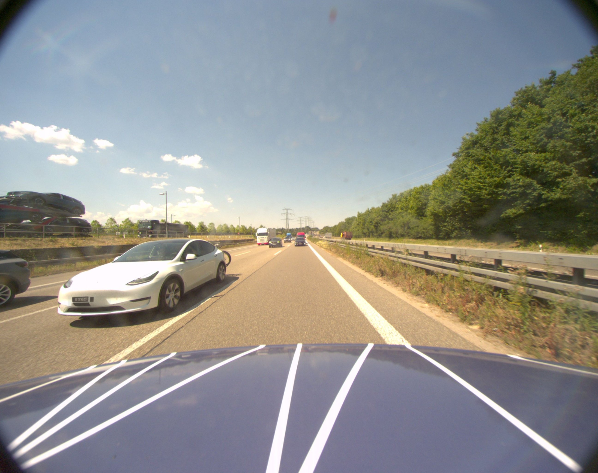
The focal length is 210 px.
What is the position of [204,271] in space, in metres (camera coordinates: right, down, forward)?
(-3.03, 1.04, 6.69)

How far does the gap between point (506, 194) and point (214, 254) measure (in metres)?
33.3

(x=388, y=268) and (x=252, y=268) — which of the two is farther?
(x=252, y=268)

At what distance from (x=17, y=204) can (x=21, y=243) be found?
6.69 meters

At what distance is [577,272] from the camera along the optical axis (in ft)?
10.2

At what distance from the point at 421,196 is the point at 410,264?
49.0 metres

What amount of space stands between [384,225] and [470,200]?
124 feet

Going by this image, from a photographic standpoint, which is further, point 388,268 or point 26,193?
point 26,193

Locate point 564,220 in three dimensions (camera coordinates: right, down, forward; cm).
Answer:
(2676, -181, 2128)

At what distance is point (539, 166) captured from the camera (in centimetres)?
2011

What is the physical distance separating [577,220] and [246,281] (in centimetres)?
3193

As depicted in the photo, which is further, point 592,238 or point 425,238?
point 425,238

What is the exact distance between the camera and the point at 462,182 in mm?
30804

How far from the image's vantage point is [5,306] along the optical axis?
5346 millimetres

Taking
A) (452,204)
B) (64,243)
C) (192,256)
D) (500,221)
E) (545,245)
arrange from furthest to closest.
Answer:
(452,204)
(500,221)
(545,245)
(64,243)
(192,256)

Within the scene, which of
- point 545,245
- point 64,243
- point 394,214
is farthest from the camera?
point 394,214

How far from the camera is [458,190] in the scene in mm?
31609

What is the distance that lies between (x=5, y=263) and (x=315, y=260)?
1258 centimetres

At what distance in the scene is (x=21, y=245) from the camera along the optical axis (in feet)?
42.8

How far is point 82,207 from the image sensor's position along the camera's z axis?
2006 cm

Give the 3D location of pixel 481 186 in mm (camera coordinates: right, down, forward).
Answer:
(23182, -6678, 26844)

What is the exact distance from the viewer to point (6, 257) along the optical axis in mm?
5663

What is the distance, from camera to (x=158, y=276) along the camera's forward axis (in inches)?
177
